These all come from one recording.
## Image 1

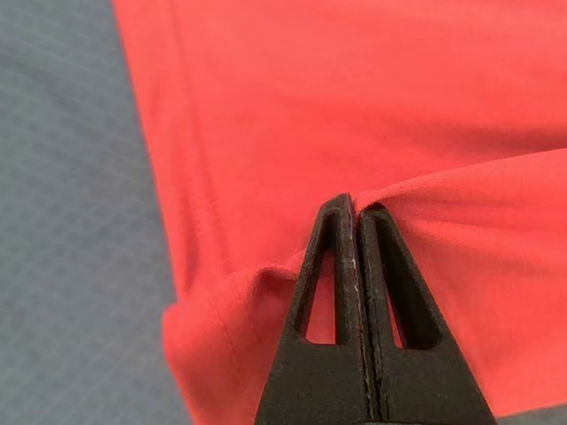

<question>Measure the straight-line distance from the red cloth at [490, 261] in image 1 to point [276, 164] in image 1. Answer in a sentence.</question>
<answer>My estimate is 84 mm.</answer>
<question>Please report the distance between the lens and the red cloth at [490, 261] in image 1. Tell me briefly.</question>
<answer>About 146 mm from the camera.</answer>
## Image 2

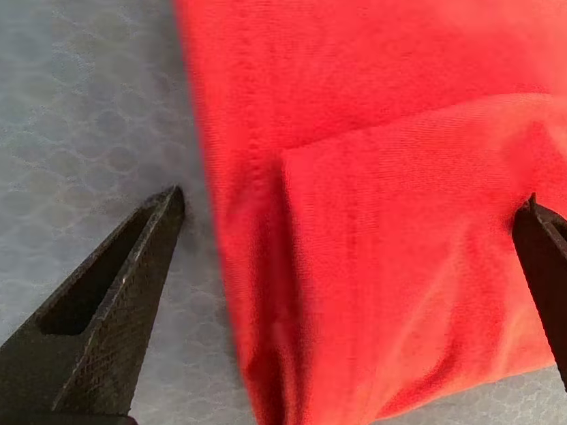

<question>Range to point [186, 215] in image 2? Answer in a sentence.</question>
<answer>I'd estimate 119 mm.</answer>
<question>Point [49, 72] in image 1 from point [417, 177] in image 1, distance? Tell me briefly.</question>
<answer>Somewhere around 158 mm.</answer>
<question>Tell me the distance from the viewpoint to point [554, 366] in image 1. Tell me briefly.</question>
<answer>About 145 mm.</answer>
